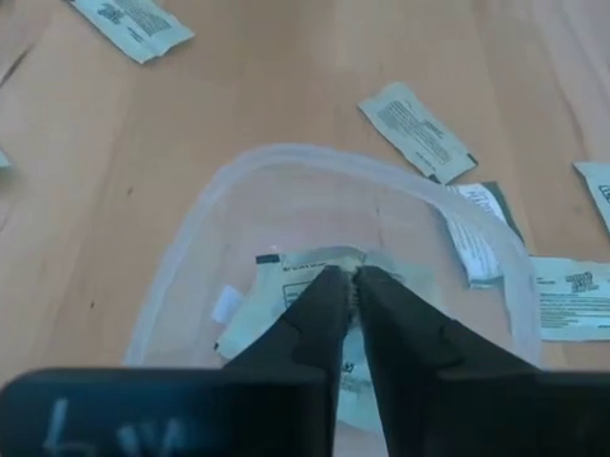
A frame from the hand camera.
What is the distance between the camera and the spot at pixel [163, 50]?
19.9 cm
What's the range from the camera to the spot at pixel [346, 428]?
13.2 cm
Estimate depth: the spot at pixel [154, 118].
18.0 cm
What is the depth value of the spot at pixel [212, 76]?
19.9 cm
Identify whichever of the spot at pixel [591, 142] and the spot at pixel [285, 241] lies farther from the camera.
the spot at pixel [591, 142]
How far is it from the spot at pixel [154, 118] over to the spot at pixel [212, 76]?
3.8 cm
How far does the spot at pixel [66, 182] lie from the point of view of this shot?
15.8 cm
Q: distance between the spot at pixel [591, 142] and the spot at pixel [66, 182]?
26.5 cm
